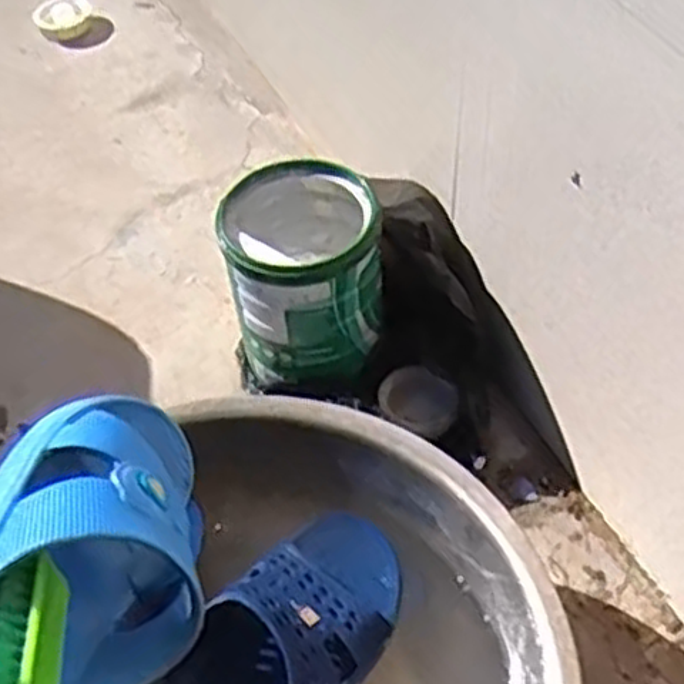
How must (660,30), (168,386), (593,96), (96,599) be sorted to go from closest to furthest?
(96,599) → (660,30) → (593,96) → (168,386)

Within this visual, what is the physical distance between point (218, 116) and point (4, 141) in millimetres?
247

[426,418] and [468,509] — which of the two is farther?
[426,418]

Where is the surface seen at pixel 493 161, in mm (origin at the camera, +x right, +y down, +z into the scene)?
(116, -137, 739)

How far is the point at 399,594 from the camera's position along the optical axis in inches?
25.62

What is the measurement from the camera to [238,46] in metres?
1.246

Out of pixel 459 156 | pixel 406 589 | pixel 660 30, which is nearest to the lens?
pixel 660 30

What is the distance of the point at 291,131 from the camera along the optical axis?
1.140 meters

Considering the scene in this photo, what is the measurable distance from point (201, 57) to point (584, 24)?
29.85 inches

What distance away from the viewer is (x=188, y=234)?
3.300 ft

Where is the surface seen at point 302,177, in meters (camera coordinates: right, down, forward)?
(-0.032, -0.135, 0.800)

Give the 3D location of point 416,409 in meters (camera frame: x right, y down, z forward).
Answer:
(0.064, 0.058, 0.824)

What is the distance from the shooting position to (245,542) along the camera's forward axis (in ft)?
2.259

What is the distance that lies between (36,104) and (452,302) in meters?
0.643

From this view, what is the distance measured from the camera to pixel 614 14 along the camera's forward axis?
542 mm

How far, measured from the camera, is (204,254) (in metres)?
0.978

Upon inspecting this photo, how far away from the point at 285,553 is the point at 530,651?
172 millimetres

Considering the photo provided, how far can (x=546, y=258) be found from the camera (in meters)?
0.698

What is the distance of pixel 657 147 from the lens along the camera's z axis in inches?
21.47

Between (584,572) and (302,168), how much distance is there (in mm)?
390

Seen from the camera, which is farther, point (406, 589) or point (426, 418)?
point (426, 418)

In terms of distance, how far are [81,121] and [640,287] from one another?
29.32 inches

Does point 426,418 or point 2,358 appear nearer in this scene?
point 426,418
